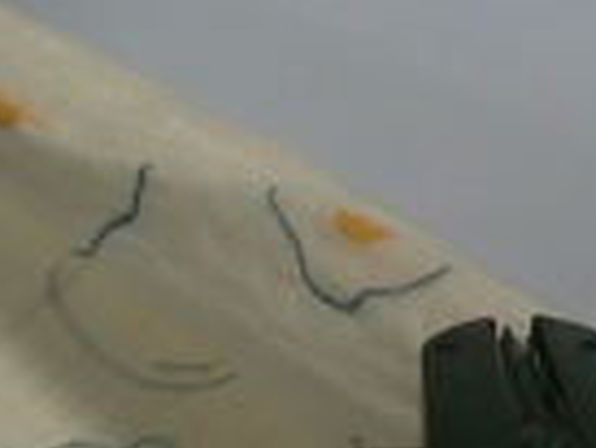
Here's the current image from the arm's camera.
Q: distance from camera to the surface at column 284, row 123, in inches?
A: roughly 10.9 inches
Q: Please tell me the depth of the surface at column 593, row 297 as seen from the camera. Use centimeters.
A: roughly 20.7 centimeters
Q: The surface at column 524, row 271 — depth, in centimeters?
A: roughly 21.7 centimeters
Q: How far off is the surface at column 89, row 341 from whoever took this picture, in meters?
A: roughly 0.233 meters
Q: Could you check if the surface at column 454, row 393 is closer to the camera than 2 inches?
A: nope
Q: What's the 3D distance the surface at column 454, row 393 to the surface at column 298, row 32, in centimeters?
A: roughly 23.1 centimeters
